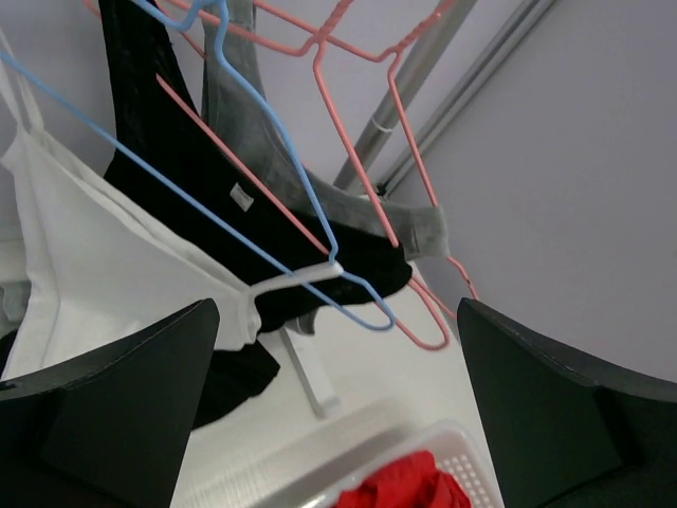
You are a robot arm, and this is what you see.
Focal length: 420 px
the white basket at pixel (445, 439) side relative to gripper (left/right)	right
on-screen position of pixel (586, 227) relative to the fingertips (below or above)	above
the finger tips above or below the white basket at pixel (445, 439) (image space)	above
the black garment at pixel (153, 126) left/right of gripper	left
